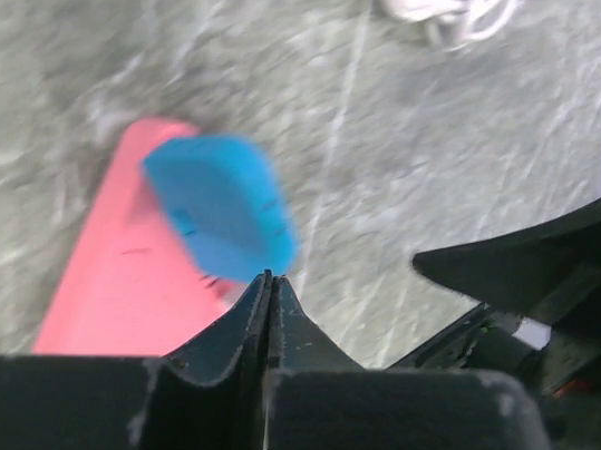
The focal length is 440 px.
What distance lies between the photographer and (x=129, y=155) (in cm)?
18.8

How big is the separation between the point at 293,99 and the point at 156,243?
11.9 centimetres

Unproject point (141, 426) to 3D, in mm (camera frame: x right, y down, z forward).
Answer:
(-12, 16, 33)

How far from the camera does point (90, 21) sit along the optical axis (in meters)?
0.183

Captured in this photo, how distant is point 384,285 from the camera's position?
1.234ft

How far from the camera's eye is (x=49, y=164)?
192mm

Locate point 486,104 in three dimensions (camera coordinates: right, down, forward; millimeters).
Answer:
(158, -103, 374)

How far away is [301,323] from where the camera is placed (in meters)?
0.100

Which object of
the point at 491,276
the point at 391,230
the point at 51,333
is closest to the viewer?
the point at 51,333

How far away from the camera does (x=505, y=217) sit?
0.465m

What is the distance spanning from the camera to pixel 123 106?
0.664 feet

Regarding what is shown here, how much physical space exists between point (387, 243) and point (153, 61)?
0.745 ft

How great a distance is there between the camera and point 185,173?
0.164m

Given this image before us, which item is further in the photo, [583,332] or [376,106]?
[376,106]

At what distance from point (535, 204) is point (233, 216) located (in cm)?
44.1

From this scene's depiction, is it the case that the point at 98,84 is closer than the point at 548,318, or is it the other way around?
the point at 98,84

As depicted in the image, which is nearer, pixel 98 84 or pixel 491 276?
pixel 98 84

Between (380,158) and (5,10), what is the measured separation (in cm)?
23.3

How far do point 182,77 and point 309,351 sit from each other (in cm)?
17.4

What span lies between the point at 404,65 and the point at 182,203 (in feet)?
0.652

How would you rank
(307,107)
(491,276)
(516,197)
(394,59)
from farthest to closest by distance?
(516,197)
(394,59)
(307,107)
(491,276)

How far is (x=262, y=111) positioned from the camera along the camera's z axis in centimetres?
24.8

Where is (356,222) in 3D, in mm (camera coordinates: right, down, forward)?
(41, -2, 327)
